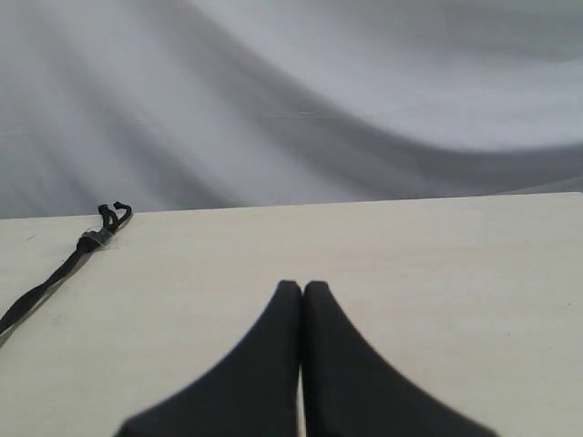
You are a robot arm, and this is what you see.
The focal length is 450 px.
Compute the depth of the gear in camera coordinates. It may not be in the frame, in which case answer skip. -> skip
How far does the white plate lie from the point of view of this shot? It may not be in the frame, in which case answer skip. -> skip
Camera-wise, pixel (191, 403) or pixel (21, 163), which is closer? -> Pixel (191, 403)
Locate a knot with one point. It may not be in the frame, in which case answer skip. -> (92, 239)
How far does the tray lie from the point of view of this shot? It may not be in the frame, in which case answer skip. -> skip
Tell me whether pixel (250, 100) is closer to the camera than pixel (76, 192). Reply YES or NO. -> YES
